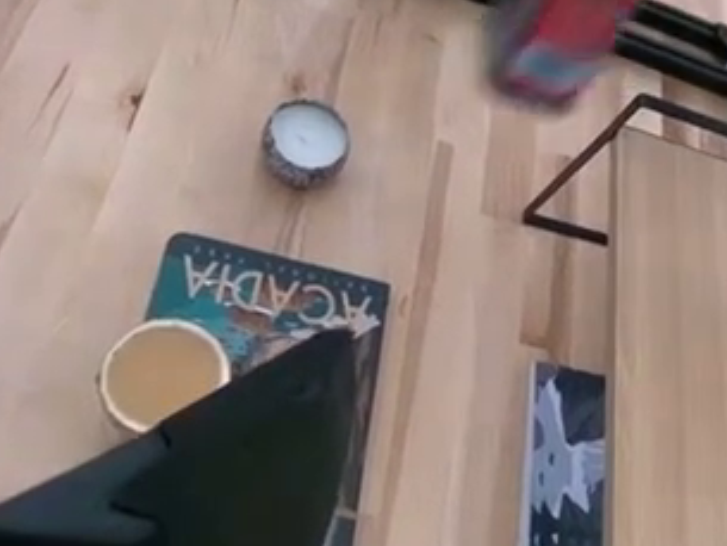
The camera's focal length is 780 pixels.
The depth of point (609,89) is 27.6 inches.
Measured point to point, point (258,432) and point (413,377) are 18.8 inches apart.
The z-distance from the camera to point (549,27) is 12.3 inches.
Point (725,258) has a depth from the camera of 18.7 inches.
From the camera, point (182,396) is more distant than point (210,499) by 12.8 inches.
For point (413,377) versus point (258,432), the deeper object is point (413,377).
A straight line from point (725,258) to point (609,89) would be 11.0 inches long.
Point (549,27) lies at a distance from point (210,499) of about 11.3 inches.
